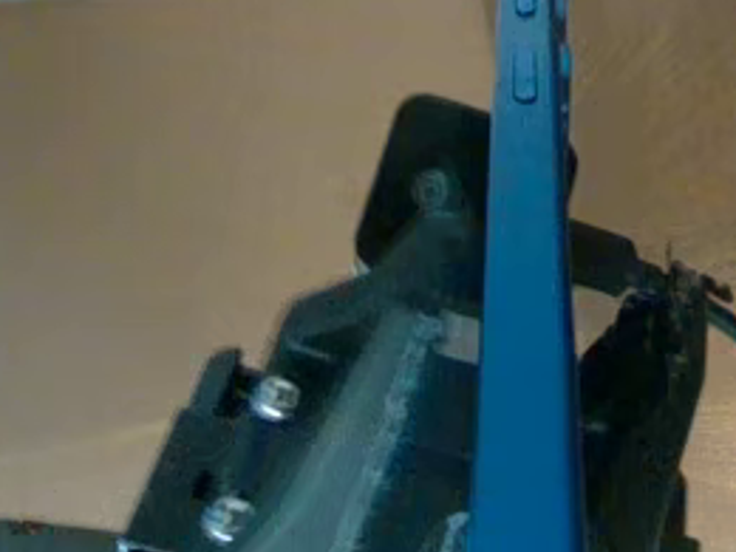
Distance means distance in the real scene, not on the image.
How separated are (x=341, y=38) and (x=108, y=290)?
31.5cm

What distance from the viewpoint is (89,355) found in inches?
34.33

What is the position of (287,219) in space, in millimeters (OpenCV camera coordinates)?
(-70, -54, 881)

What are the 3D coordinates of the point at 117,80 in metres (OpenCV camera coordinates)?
(-0.225, -0.182, 0.898)

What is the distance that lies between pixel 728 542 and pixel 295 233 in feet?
1.608

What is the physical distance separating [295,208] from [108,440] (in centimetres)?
25.9

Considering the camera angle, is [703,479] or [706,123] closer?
[706,123]

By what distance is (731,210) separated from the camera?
0.440 meters

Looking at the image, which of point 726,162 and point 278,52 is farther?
point 278,52

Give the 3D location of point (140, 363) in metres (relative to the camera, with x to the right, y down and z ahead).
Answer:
(-0.195, 0.076, 0.870)

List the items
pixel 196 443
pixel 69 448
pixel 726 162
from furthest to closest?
pixel 69 448
pixel 726 162
pixel 196 443

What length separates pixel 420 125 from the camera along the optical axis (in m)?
0.212

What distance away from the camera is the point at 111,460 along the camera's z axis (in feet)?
2.828

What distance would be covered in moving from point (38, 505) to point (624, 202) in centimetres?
56.9

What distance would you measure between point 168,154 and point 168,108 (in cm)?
4.3

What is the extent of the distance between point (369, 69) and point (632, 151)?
38.2cm

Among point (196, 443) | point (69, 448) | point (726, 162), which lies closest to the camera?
point (196, 443)

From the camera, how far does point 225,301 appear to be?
2.868 ft

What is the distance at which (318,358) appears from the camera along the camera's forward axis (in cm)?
17.1

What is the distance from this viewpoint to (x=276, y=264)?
0.876 m

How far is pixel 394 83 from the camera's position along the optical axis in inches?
35.11

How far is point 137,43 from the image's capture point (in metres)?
0.901

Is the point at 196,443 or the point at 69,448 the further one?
the point at 69,448
